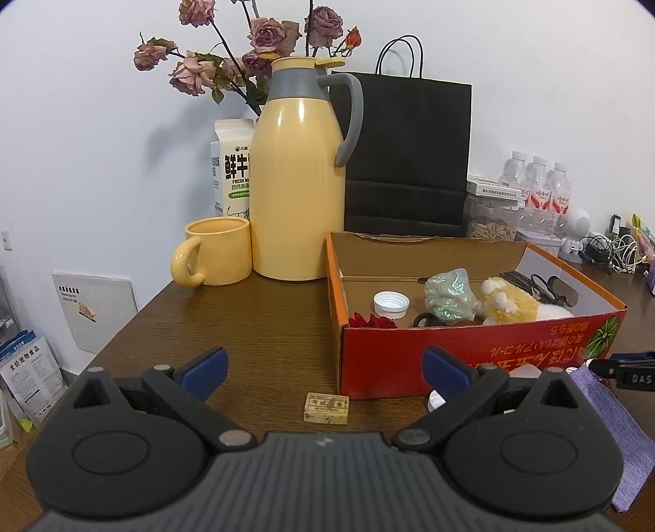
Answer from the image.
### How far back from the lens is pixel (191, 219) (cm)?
roughly 67.7 centimetres

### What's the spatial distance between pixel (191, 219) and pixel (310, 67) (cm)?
roughly 47.6 centimetres

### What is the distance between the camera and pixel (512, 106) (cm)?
roughly 51.8 centimetres

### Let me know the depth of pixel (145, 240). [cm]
roughly 70.7 centimetres

